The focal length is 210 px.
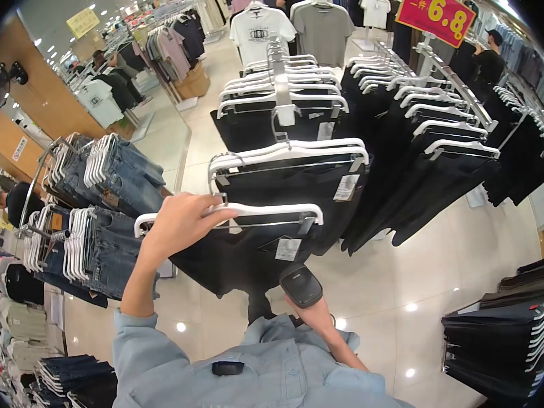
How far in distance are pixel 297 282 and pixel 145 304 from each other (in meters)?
0.30

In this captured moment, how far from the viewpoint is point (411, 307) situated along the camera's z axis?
127.3 centimetres

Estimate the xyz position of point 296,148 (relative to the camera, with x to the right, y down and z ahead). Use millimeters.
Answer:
(49, -109, 402)

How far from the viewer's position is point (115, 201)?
1.04 meters

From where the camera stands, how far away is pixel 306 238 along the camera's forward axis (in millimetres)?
441

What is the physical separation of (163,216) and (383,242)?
1.67 m

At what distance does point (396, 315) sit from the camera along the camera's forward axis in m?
1.32

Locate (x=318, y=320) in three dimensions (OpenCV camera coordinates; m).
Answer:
(0.095, 0.233, 0.370)

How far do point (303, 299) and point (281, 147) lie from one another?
0.982 feet

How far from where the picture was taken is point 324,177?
47.8cm

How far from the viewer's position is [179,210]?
28.3cm

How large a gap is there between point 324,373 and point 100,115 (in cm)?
284.6

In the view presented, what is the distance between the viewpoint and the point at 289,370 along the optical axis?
0.26 meters

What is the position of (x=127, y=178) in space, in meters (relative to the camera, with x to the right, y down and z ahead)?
(-0.855, -0.160, 1.026)

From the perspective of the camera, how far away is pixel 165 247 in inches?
10.38

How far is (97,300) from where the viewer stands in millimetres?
782
